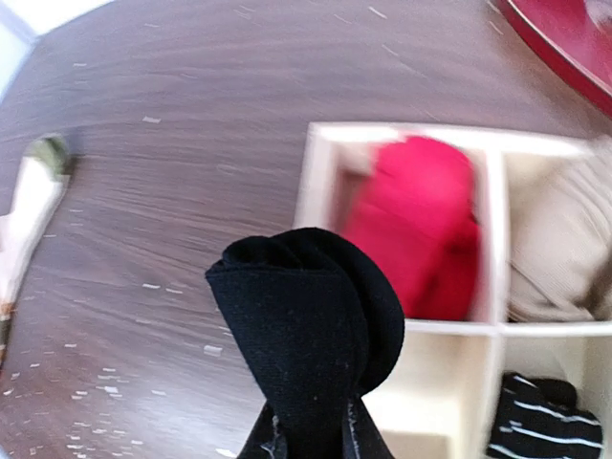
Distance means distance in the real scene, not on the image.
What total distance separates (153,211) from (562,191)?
0.263 m

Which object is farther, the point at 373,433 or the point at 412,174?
the point at 412,174

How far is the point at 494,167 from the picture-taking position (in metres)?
0.134

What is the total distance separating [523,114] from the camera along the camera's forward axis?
0.611ft

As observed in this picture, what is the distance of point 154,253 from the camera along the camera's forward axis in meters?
0.217

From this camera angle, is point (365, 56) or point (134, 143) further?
point (134, 143)

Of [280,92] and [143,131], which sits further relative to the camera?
[143,131]

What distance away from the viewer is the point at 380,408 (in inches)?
6.00

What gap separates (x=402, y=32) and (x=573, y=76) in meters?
0.144

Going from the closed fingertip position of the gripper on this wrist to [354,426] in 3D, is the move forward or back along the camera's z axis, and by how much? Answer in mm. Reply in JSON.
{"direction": "back", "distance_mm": 27}

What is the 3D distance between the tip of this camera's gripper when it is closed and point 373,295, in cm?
3.8

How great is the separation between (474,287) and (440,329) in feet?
0.098

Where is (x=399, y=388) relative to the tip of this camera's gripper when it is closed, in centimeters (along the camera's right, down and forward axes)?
(4.5, 3.0, 6.1)

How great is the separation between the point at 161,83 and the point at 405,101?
0.751 feet

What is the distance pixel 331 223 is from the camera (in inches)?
5.83

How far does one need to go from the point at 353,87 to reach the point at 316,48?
5.7 centimetres

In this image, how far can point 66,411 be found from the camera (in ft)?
0.646

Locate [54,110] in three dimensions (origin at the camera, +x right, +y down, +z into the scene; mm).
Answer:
(-347, -159, 328)

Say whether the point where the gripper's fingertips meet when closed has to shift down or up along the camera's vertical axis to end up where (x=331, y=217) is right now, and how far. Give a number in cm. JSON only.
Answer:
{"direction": "up", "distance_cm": 5.9}

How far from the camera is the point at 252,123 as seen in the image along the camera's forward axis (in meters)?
0.231

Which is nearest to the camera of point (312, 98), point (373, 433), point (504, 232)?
point (373, 433)

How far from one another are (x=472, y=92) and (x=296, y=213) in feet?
0.500

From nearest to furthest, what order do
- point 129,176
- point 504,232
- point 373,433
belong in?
point 373,433
point 504,232
point 129,176

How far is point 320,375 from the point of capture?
0.072 metres

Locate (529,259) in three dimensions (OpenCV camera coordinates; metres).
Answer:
(0.100, 0.015, 0.126)

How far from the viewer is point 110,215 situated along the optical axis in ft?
0.784

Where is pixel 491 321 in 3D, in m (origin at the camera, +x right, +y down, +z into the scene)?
(0.075, 0.039, 0.117)
